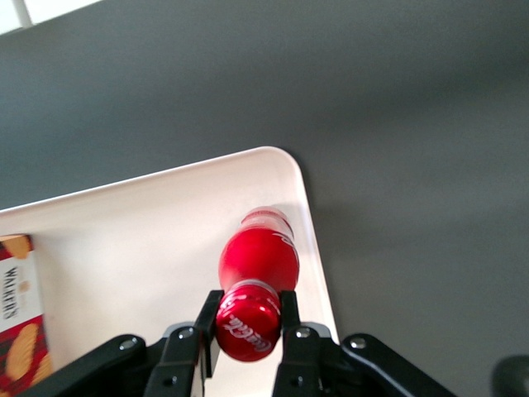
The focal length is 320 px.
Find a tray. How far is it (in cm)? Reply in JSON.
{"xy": [127, 250], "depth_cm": 34.0}
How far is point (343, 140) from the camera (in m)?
0.316
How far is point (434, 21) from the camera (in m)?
0.302
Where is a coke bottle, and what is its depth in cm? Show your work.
Pixel: (258, 264)
Edges: (220, 282), (295, 285)
Size in the image = sqrt((295 - 220)^2 + (285 - 282)^2) = 75 px
Actual size: about 4.1 cm
Distance from the camera = focal length * actual size / size in the image = 320 * 4.1 / 75 = 17.5 cm
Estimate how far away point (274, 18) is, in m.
0.312
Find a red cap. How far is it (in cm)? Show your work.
Pixel: (249, 314)
Edges: (216, 320), (279, 320)
Size in the image = 279 - 216 = 63 px
Actual size: about 2.4 cm
Distance from the camera = focal length * actual size / size in the image = 320 * 2.4 / 63 = 12.2 cm
